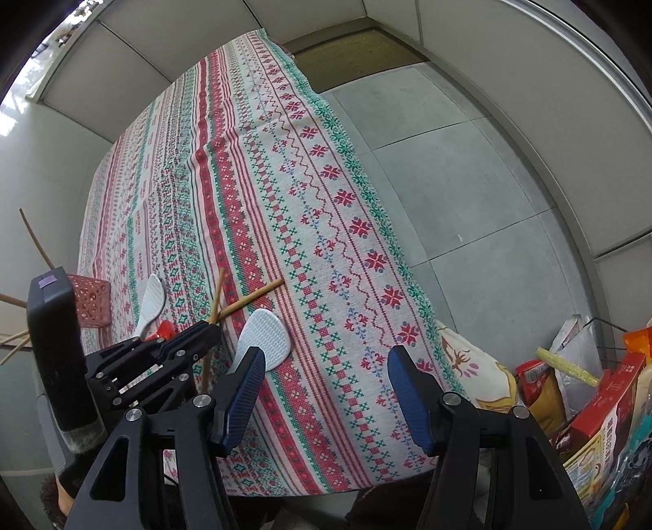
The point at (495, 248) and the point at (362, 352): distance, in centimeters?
43.7 centimeters
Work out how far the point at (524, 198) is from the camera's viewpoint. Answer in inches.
16.6 inches
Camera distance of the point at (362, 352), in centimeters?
17.5 centimeters
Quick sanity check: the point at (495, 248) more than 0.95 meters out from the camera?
no
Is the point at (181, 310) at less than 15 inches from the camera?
yes
